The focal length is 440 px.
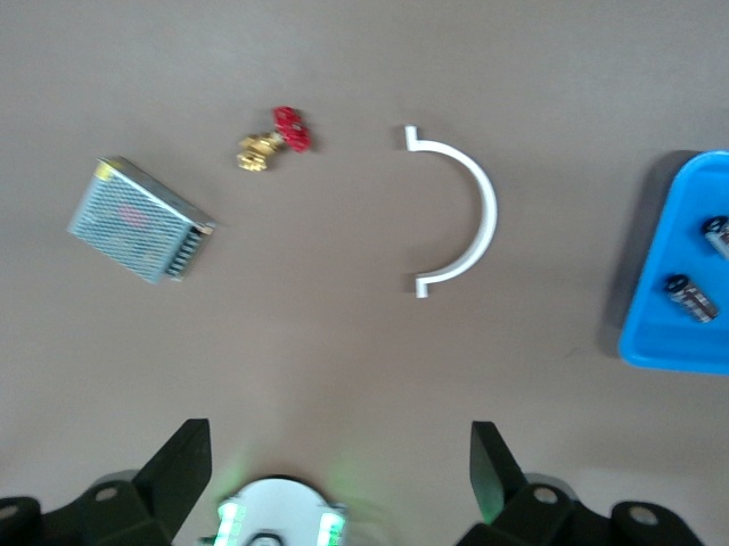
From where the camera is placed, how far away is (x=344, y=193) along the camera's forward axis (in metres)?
0.514

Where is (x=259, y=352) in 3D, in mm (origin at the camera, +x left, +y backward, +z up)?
(148, -598, -101)

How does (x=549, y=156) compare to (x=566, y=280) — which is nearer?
(x=549, y=156)

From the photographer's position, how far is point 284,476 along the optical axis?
0.677 metres

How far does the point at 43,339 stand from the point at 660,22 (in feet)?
2.727

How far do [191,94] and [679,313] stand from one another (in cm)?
64.0

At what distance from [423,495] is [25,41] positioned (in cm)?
77.1

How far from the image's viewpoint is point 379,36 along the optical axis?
453 millimetres

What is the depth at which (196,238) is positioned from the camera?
1.707ft

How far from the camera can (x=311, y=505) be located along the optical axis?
2.178ft

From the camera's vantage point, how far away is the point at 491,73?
46.2 cm

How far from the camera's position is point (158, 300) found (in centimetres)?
57.5

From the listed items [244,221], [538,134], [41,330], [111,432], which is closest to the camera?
[538,134]

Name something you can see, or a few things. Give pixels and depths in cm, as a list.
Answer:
- capacitor (690, 295): 51.3 cm

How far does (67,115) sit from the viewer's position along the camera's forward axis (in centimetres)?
49.3

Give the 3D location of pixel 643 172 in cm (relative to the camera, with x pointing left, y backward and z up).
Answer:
(-31.0, -49.3, 11.9)

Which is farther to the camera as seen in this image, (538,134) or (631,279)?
(631,279)

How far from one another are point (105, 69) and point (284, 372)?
1.367ft
